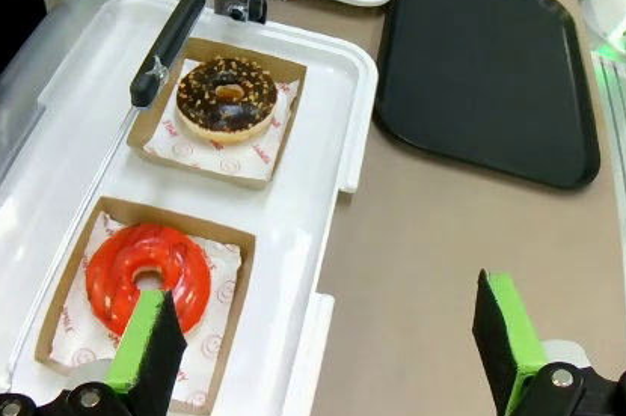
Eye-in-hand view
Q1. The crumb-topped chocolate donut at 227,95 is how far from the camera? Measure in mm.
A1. approximately 504 mm

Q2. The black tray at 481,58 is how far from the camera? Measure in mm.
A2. approximately 625 mm

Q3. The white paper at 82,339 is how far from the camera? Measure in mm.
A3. approximately 365 mm

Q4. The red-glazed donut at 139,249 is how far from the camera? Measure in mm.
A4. approximately 387 mm

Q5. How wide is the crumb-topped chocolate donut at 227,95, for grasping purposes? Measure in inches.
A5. approximately 3.6 in

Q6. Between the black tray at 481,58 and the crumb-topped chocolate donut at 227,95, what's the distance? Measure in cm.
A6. approximately 32.0 cm

